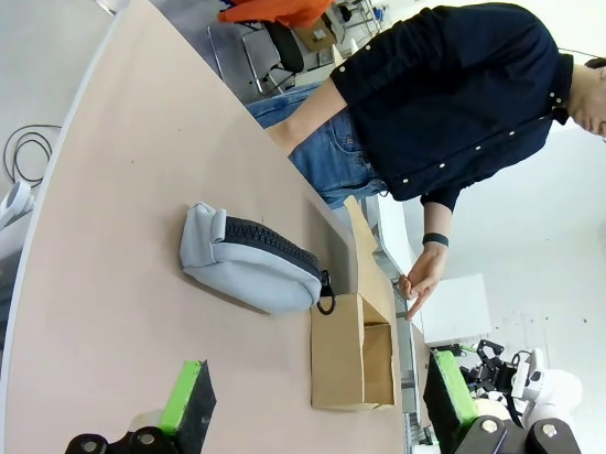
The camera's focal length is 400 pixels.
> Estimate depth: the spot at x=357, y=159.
Approximately 34.1 inches.
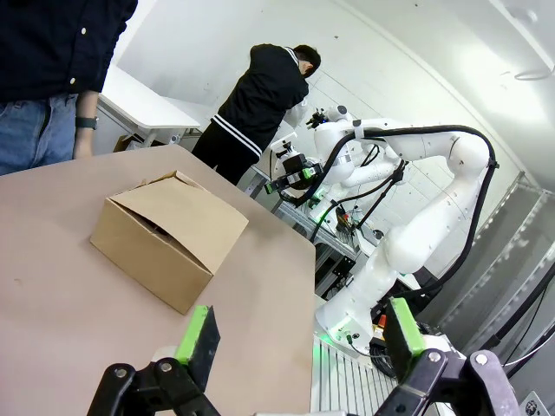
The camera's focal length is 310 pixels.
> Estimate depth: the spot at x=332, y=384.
Approximately 27.2 inches.
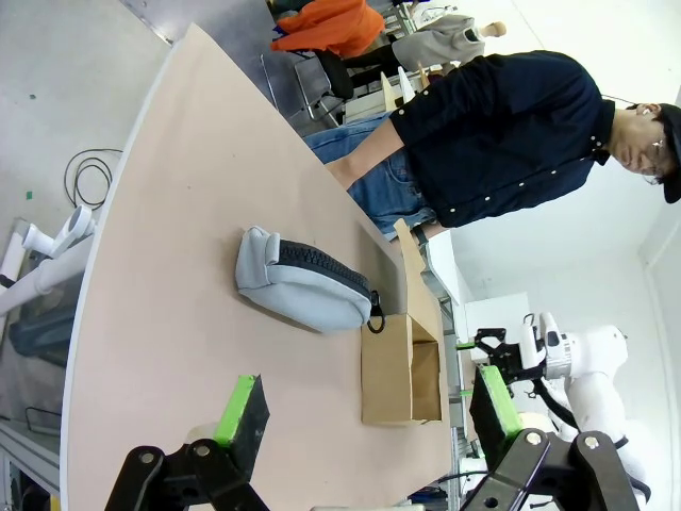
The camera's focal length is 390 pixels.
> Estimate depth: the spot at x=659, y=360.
Approximately 98.0 inches.
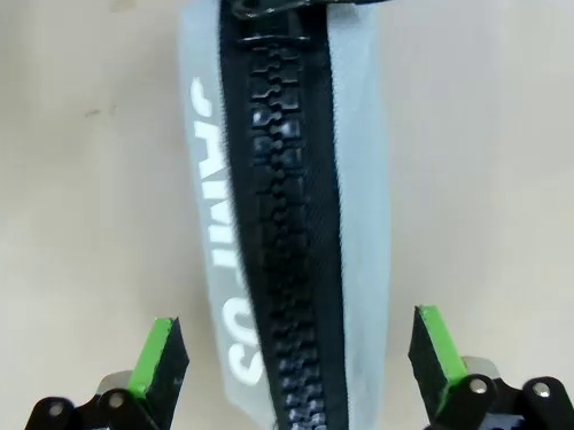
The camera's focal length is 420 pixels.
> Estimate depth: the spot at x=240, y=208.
Approximately 4.8 inches.
